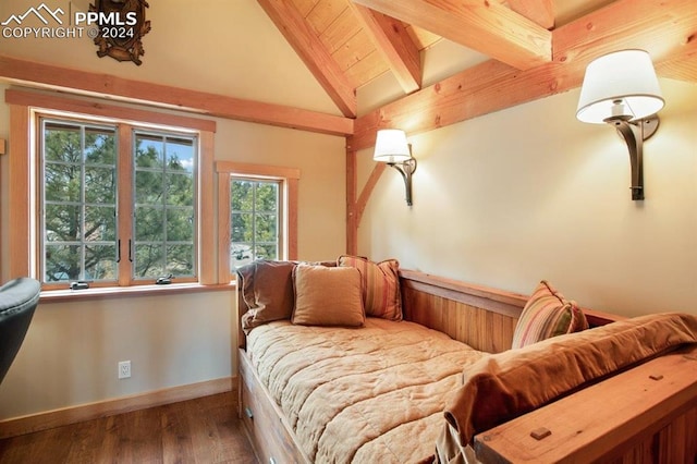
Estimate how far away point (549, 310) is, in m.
1.353
